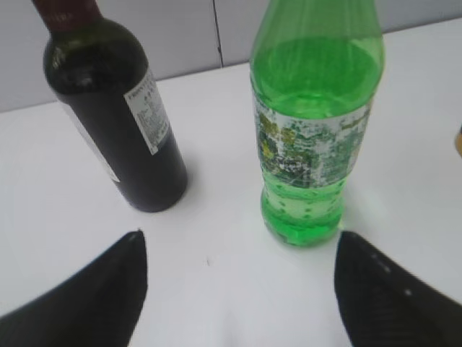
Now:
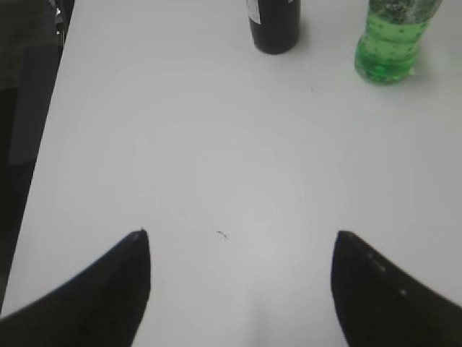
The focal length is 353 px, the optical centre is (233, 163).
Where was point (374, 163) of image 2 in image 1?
out of view
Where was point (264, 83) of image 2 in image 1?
hidden
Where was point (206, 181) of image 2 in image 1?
out of view
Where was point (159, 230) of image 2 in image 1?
out of view
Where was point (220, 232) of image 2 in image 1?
out of view
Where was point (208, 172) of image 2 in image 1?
out of view
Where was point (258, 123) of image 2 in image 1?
hidden
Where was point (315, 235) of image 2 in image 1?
out of view
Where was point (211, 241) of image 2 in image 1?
out of view
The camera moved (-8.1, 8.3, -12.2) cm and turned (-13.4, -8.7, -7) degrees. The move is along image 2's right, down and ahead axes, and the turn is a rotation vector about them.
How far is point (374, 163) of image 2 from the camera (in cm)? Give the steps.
In image 1: out of view, so can't triangulate
Estimated depth ≈ 34.2 cm
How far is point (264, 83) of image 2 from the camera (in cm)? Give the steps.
In image 1: hidden, so can't triangulate
Estimated depth ≈ 40.1 cm
